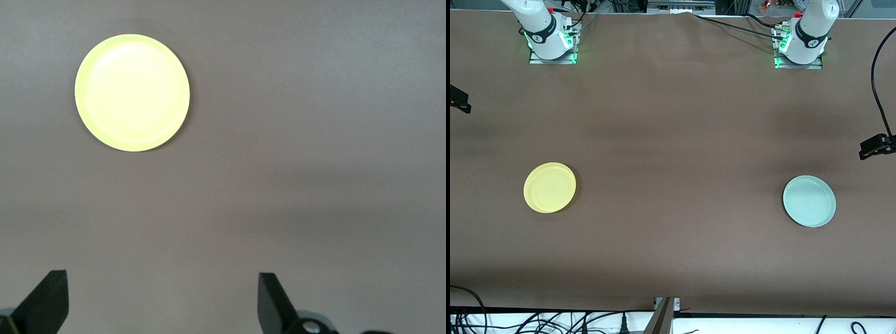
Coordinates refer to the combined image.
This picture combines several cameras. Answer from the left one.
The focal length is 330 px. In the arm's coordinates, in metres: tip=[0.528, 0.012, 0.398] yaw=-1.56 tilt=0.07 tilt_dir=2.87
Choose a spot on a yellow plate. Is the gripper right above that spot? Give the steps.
Yellow plate: pixel (132, 93)
Where the gripper would land: (183, 154)
Error right in the picture: about -0.082 m
Error up in the picture: about 0.104 m
Picture right, in the arm's axes = (cos(yaw), sin(yaw)) = (cos(-1.56), sin(-1.56)) = (0.011, -1.000)
Picture up, in the arm's axes = (-sin(yaw), cos(yaw)) = (1.000, 0.011)
Move = error right * picture right + error up * picture up = -0.082 * (0.011, -1.000) + 0.104 * (1.000, 0.011) = (0.103, 0.083) m
Goal = tip + move = (0.528, 0.012) + (0.103, 0.083) = (0.631, 0.095) m
Length of the move = sqrt(0.103^2 + 0.083^2) = 0.132 m
Lined up (within 0.02 m)? 0.132 >= 0.02, so no
